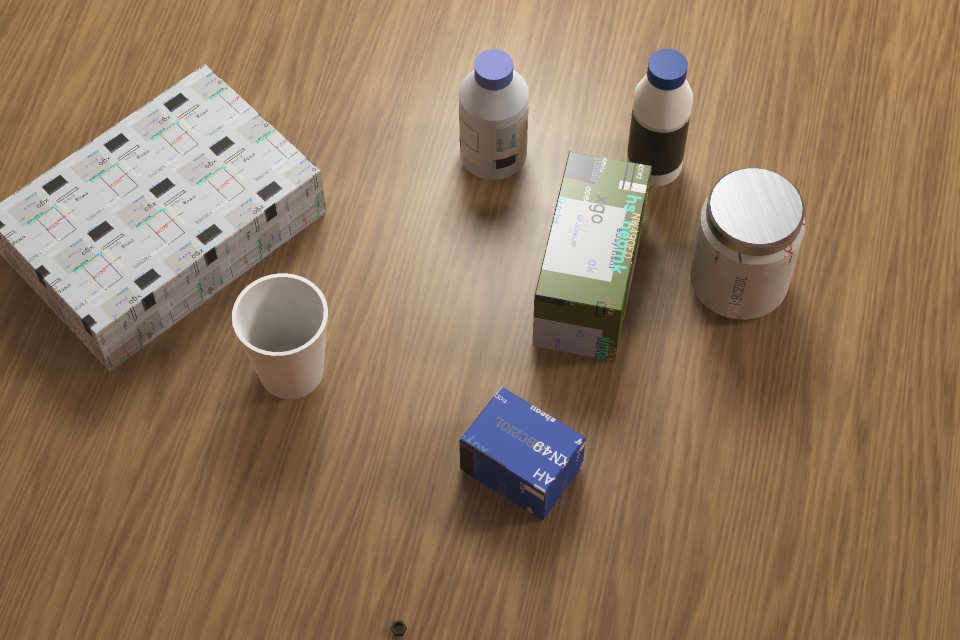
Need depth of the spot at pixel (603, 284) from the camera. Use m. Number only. 1.26
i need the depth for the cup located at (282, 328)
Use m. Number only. 1.30
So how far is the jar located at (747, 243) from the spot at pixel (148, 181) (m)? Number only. 0.46
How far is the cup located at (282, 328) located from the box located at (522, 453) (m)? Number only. 0.22
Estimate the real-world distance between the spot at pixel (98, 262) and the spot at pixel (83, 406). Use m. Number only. 0.11
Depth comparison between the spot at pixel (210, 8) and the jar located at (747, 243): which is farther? spot at pixel (210, 8)
